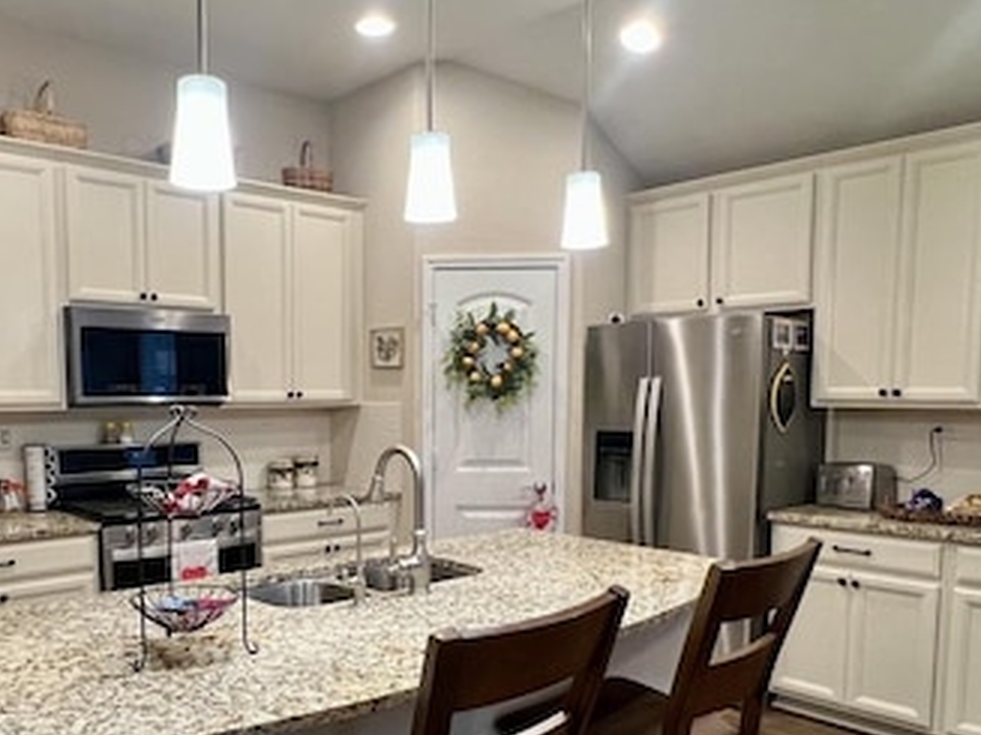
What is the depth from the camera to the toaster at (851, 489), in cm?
391.6
